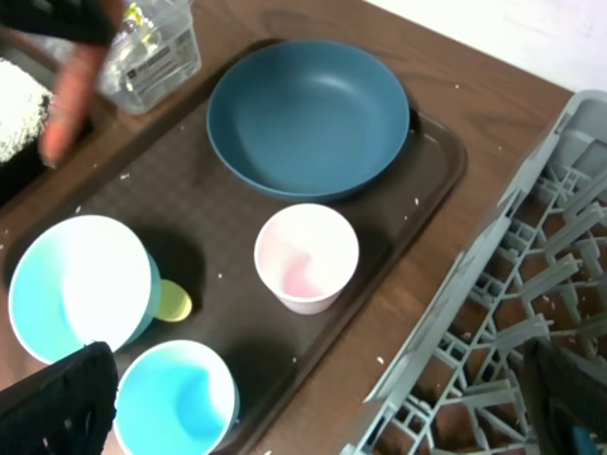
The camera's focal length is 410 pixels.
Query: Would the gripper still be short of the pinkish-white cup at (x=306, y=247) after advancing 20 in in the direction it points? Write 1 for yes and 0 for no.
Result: 0
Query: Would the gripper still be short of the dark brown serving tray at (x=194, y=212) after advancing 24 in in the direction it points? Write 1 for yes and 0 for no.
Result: 0
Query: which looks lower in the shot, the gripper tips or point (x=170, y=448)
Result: point (x=170, y=448)
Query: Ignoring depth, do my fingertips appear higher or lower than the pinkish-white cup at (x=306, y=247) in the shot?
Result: lower
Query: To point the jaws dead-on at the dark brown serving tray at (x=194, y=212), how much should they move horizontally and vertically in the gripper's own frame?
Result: 118 mm to the left, 89 mm down
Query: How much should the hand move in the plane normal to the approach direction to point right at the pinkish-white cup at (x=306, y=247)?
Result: 4 mm to the left, 96 mm down
